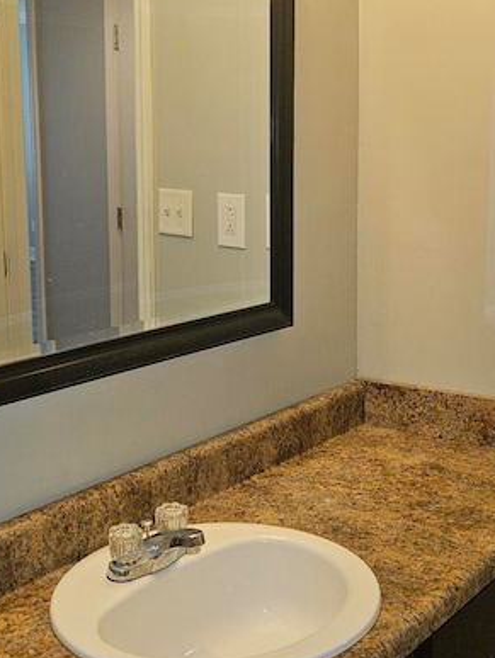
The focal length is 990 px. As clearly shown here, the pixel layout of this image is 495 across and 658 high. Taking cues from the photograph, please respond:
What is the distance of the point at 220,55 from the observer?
1724mm

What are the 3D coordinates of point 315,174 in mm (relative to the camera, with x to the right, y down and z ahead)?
(137, -312, 1984)

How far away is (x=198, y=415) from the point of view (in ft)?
5.76

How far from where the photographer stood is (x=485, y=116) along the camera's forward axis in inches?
75.9

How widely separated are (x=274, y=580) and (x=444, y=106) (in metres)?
1.00

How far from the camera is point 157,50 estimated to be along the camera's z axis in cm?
160

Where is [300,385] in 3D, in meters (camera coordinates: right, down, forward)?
(0.11, 0.11, 2.01)

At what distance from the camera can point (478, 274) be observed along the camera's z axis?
1.99 meters

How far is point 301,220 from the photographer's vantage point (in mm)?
1964

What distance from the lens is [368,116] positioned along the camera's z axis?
6.81 ft

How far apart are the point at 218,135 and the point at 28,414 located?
2.04 feet

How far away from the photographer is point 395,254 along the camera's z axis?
82.3 inches

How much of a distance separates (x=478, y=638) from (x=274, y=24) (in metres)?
1.11

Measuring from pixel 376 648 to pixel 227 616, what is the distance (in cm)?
34

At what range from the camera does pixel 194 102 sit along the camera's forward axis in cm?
169

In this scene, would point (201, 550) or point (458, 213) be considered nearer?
point (201, 550)

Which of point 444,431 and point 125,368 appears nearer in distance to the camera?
point 125,368

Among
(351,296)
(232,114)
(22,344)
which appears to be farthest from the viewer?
(351,296)

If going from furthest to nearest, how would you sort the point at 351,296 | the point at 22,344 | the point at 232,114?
the point at 351,296 → the point at 232,114 → the point at 22,344

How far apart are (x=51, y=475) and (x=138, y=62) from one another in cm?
66

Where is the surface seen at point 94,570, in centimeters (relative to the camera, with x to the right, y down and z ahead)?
(-22, 34, 141)

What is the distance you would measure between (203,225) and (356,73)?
1.87 feet
